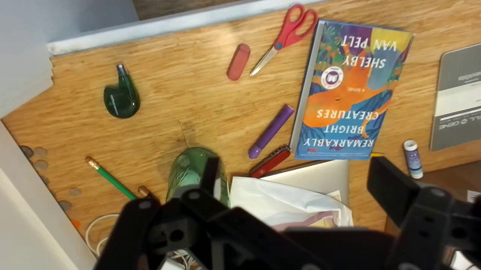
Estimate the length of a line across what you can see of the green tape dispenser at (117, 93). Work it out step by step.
Physical span ≈ 5.0 cm
Opposite edges: (104, 99), (134, 86)
Span in the image = √((134 − 104)² + (99 − 86)²) = 33 px
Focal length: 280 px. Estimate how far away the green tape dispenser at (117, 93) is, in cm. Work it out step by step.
Distance = focal length × physical span / span in the image = 280 × 5.0 / 33 = 42.4 cm
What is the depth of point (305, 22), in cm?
43.0
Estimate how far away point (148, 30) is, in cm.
40.9
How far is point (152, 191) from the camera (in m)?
0.528
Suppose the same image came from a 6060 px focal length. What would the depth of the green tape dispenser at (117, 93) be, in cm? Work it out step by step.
Distance = focal length × physical span / span in the image = 6060 × 5.0 / 33 = 918.2 cm
